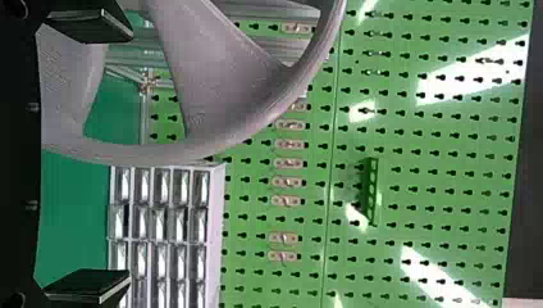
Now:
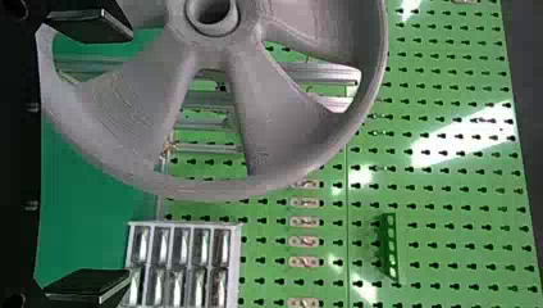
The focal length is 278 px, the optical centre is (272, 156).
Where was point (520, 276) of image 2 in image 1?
[491, 219]
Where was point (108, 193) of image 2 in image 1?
hidden
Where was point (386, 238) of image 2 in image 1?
[367, 181]
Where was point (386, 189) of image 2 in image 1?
[373, 132]
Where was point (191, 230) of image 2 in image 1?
[171, 171]
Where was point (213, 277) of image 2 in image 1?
[193, 215]
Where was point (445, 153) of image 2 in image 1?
[441, 96]
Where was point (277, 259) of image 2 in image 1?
[260, 198]
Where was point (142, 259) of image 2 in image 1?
[125, 197]
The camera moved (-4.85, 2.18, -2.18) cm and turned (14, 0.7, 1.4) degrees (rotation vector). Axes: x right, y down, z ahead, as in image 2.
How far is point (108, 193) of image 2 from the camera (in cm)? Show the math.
Same point in image 1: hidden, so can't triangulate
Depth ≈ 50.7 cm
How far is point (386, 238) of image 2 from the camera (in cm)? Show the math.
Same point in image 1: (367, 181)
Lens distortion: small
Without the rotation = (367, 181) rotated by (-14, -0.7, -1.4) degrees = (370, 250)
Parallax in x = 370 − 386 = -16 px
Pixels from centre = 370 − 272 = 98 px
Depth = (focal length × move right − pixels from centre × move ahead) / parallax = (278 × (-4.85) − 98 × (-2.18)) / (-16) = (-1348.3 − (-213.64)) / (-16) = -1134.66 / (-16) = 70.9 cm
